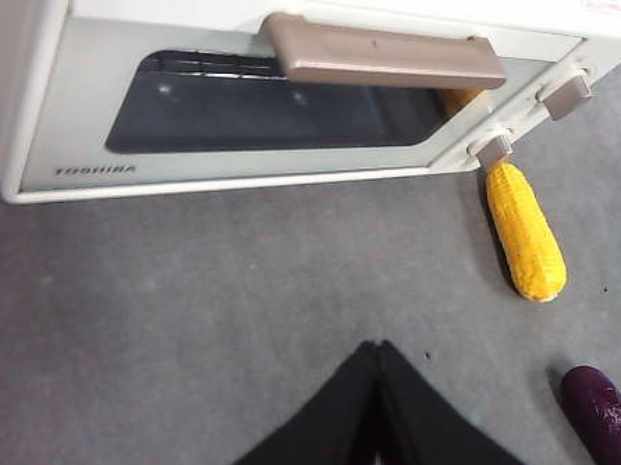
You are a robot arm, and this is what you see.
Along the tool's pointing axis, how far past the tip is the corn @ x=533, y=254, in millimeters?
about 377 mm

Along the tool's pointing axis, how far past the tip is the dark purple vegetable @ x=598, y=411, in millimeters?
about 312 mm

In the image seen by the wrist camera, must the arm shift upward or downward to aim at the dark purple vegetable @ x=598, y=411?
down

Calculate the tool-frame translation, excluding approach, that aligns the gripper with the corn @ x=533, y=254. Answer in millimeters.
130 mm right and 126 mm down

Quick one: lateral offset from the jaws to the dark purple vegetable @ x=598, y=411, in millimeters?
173 mm right

